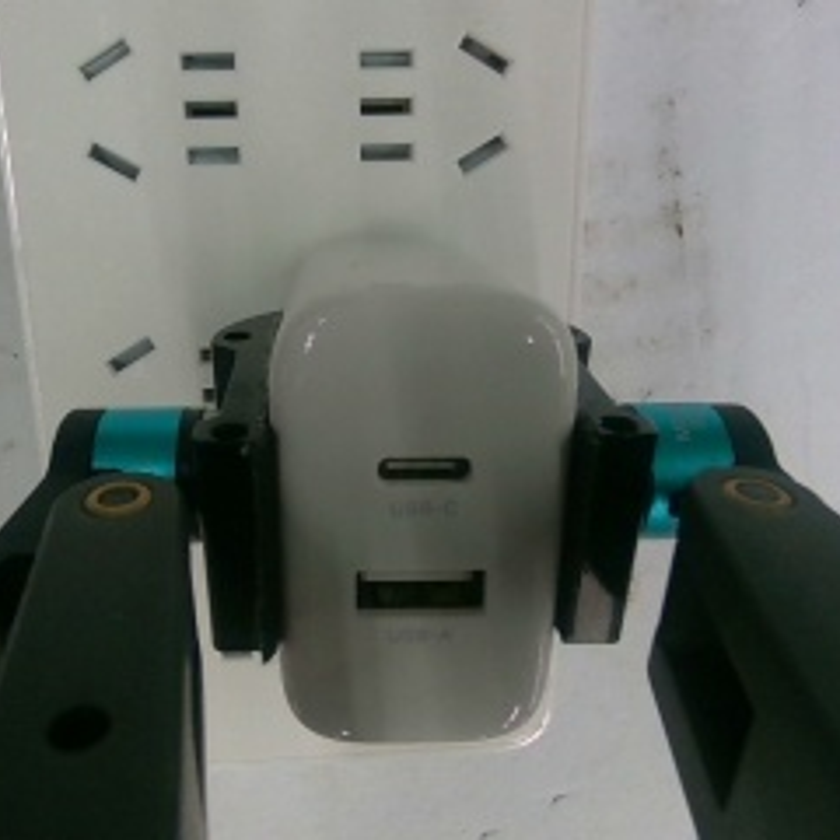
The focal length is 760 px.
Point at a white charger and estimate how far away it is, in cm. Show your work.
Location: (421, 358)
Edges: (281, 490), (561, 490)
Apparent size = 561 - 281 = 280 px
Real size ~ 3.0 cm
Distance = focal length * real size / apparent size = 760 * 3.0 / 280 = 8.1 cm
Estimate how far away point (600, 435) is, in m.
0.078
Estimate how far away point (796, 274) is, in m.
0.150
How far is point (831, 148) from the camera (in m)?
0.144
